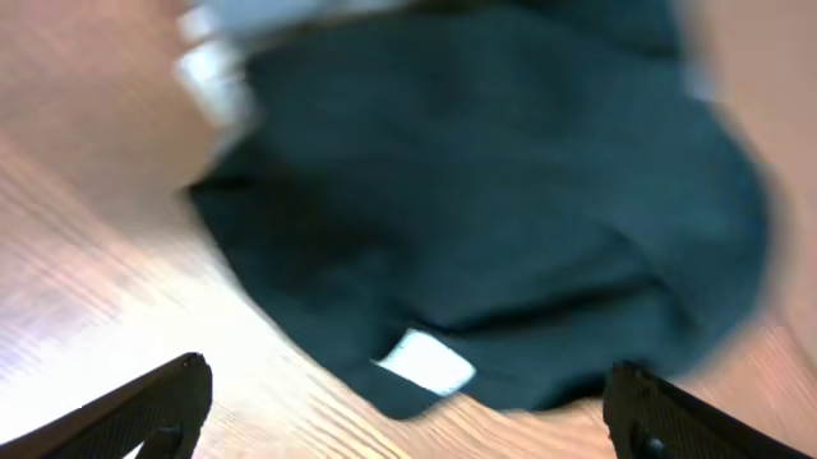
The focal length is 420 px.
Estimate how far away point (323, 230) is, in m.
0.157
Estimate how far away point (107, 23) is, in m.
0.208
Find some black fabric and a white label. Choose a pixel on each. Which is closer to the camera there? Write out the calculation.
Black fabric: pixel (487, 190), depth ~ 14.2 cm
White label: pixel (421, 361), depth ~ 17.7 cm
Comparison: 14.2 < 17.7
Answer: black fabric
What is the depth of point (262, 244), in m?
0.167
